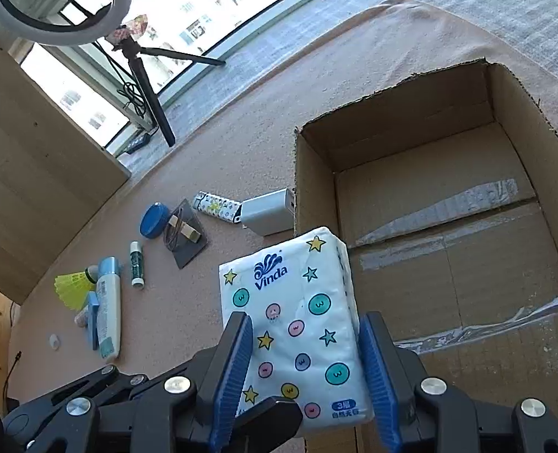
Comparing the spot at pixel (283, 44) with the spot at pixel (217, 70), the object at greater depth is the spot at pixel (217, 70).
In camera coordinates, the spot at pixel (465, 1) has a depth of 329 mm.
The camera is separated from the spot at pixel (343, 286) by 115 mm.
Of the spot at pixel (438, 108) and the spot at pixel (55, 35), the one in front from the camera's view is the spot at pixel (438, 108).
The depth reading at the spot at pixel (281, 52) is 489 mm.
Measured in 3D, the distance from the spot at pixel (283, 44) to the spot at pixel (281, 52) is 27 mm.
